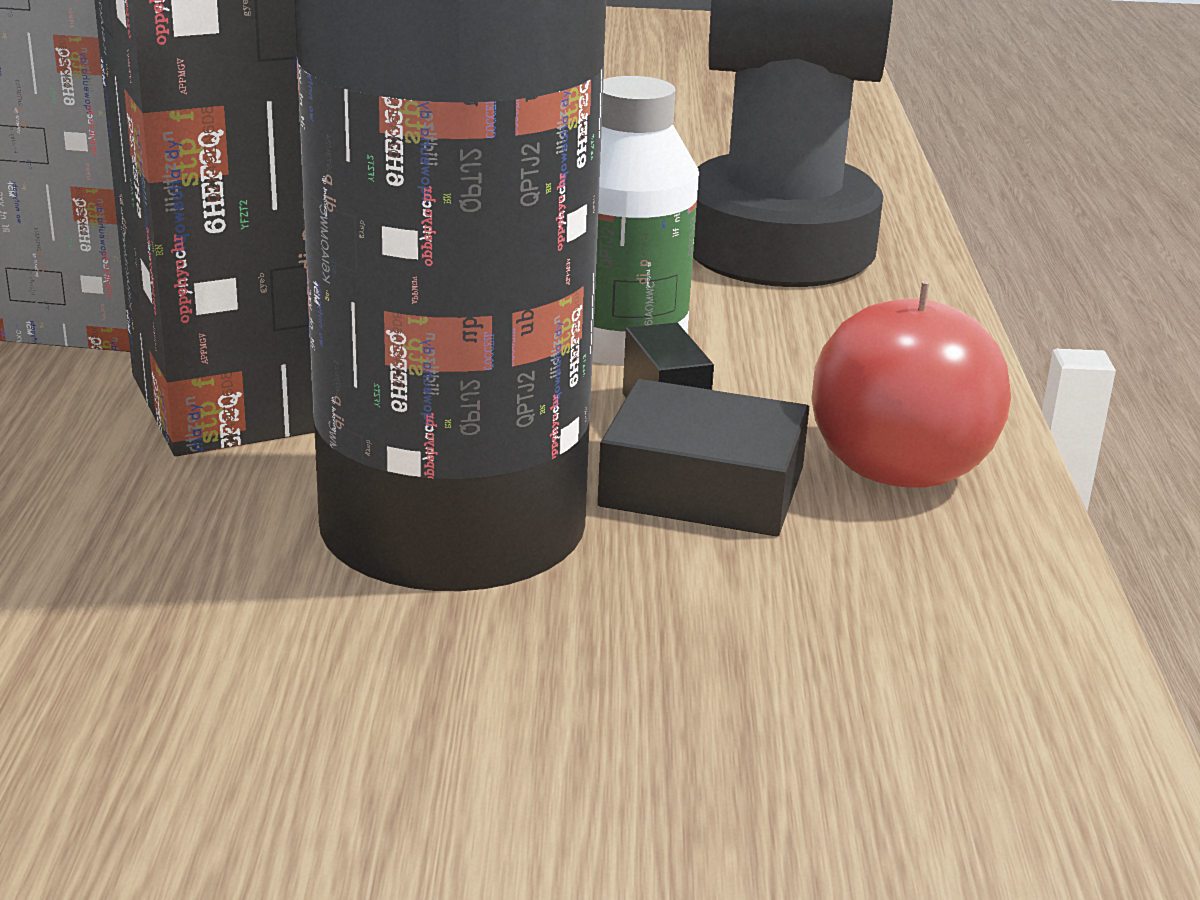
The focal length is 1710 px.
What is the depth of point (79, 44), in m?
0.61
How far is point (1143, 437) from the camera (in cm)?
263.0
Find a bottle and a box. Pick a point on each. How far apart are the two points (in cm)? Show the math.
Bottle: pixel (641, 215), depth ~ 64.6 cm
Box: pixel (703, 456), depth ~ 55.9 cm
Gap in the image plane ~ 9.2 cm
Depth gap = 64.6 - 55.9 = 8.7 cm
Total distance = sqrt(gap in the image plane**2 + depth gap**2) = sqrt(9.2**2 + 8.7**2) = 12.7 cm
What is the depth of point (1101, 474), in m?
2.52
